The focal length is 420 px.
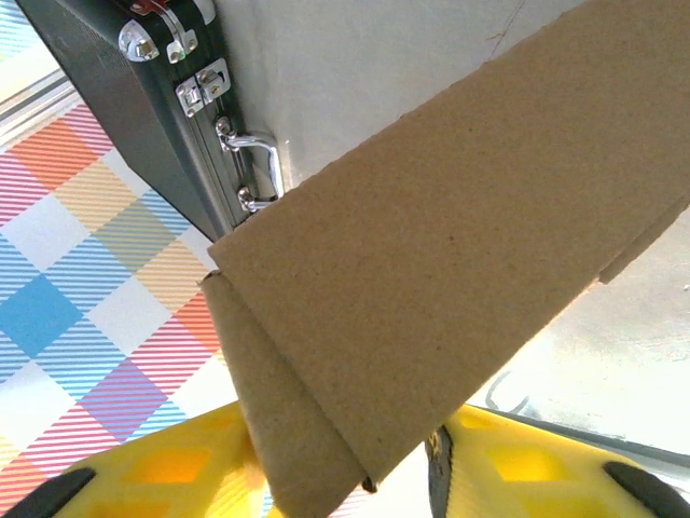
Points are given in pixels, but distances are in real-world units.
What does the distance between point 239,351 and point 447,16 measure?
0.152 m

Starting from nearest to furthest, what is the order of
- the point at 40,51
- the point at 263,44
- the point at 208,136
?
1. the point at 263,44
2. the point at 208,136
3. the point at 40,51

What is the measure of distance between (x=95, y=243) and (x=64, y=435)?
0.277 meters

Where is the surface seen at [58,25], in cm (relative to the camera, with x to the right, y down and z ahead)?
(-20.3, -16.9, 30.3)

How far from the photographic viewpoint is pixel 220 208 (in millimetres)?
404

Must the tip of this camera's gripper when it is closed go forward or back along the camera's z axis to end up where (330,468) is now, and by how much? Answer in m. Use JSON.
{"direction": "back", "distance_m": 0.025}

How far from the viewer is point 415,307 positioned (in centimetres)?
7.6

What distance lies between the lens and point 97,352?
24.37 inches

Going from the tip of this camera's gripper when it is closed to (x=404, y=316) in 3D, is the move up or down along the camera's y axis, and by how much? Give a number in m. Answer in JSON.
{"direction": "up", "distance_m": 0.025}

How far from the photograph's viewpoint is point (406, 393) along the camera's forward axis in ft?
0.233

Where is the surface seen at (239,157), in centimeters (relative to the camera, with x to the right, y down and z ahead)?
(-8.9, -9.2, 37.6)

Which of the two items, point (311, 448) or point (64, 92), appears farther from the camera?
point (64, 92)

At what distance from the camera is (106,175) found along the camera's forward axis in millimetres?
666

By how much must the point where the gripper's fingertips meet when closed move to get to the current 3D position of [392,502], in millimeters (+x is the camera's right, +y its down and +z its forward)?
(85, 361, 597)

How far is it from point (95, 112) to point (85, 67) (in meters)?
0.114

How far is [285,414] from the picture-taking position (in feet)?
0.233

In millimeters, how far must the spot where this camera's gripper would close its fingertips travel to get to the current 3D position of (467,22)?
148

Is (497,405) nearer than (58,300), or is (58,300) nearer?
(497,405)

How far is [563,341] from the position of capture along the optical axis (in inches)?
10.29

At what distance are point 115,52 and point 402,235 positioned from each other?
26.0cm

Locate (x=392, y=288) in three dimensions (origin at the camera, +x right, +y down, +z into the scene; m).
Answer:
(0.010, 0.005, 0.078)

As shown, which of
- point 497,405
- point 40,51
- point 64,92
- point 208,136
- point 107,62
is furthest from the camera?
point 64,92

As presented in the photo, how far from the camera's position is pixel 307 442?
0.069 meters

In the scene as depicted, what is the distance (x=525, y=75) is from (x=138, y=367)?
0.667m

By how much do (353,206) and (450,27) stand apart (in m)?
0.121

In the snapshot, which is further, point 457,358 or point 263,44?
point 263,44

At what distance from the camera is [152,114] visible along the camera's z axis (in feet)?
0.968
